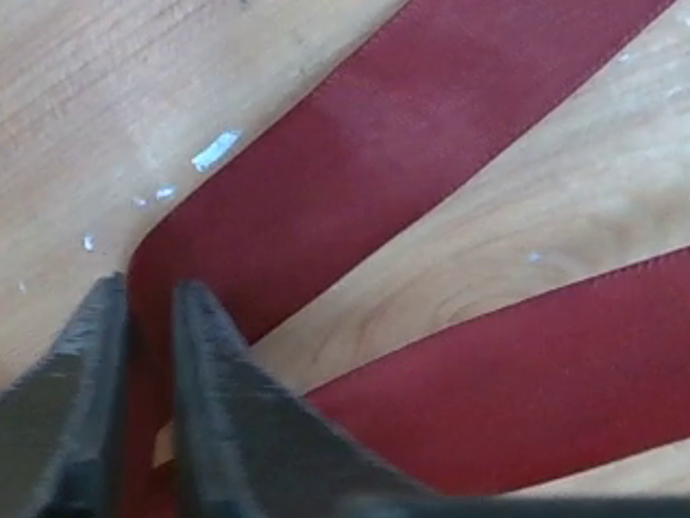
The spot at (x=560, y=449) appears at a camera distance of 15.6 centimetres.
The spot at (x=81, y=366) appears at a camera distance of 10.2 centimetres.
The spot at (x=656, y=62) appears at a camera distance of 13.8 centimetres.
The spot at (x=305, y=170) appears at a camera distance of 14.3 centimetres.
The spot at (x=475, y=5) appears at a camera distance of 13.5 centimetres.
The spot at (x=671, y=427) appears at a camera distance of 15.4 centimetres.
